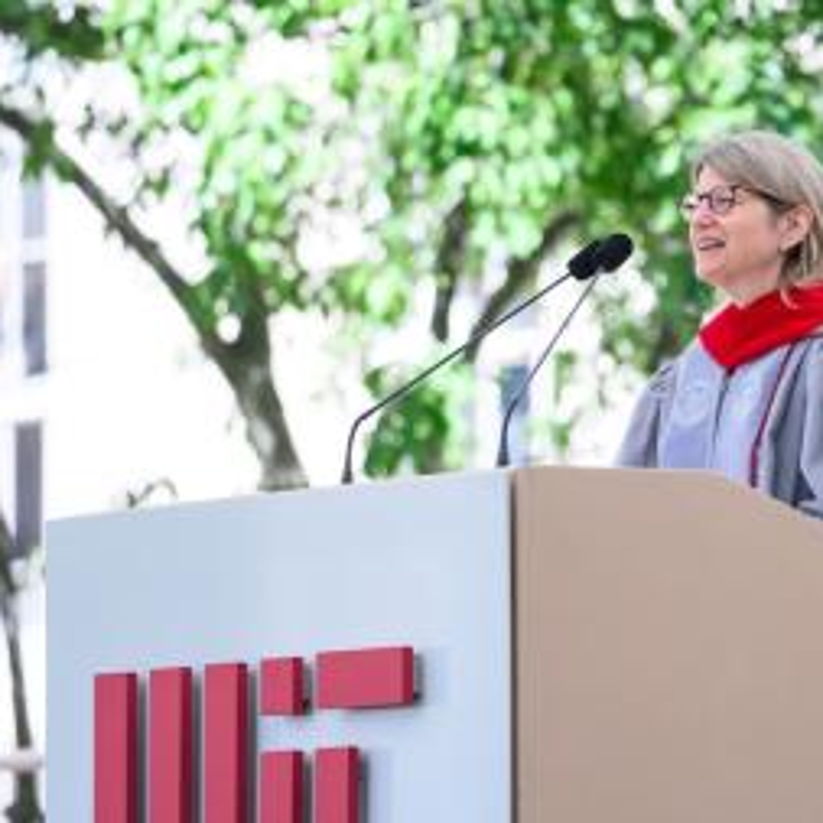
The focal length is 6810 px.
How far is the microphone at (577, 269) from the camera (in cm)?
727.6
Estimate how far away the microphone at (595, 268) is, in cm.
738.5
